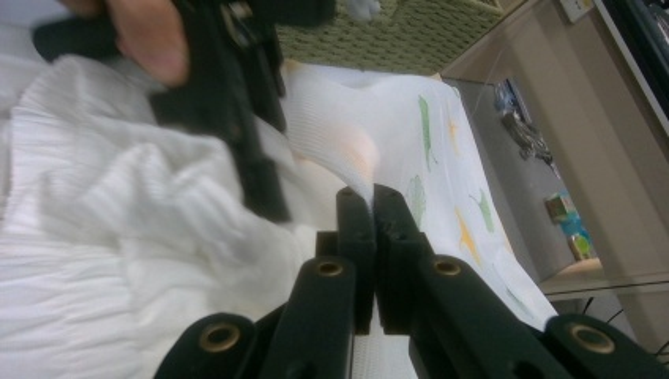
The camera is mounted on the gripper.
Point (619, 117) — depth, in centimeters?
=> Roughly 118.4 cm from the viewpoint.
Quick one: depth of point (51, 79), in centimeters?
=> It's 20.3 cm away.
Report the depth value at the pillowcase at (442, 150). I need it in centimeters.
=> Depth: 43.4 cm.
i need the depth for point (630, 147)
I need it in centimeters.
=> Estimated at 116.9 cm.
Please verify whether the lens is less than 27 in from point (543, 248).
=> No.
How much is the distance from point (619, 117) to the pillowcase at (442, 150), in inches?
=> The distance is about 45.5 in.
